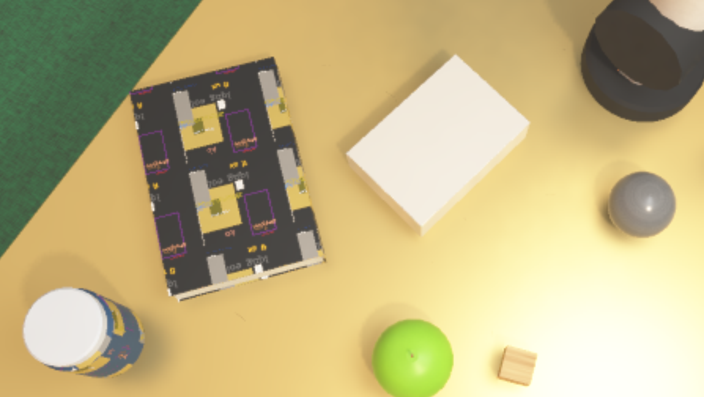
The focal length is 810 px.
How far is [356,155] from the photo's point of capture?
81.1 centimetres

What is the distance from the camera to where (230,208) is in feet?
2.689

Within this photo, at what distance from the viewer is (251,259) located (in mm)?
803

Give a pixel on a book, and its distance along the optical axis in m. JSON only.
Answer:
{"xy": [226, 178], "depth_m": 0.829}

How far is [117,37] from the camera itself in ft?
6.510

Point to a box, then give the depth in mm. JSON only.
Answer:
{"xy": [438, 144], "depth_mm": 808}

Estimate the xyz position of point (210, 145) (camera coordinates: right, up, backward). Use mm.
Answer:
(-141, 53, -840)

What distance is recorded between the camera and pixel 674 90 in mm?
812

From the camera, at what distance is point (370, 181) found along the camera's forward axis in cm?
82.1

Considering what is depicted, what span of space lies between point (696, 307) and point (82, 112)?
1526 mm

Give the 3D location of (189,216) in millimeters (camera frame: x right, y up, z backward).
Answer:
(-157, -18, -821)

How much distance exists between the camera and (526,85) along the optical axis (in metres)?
0.864

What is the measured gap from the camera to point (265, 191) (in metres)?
0.822
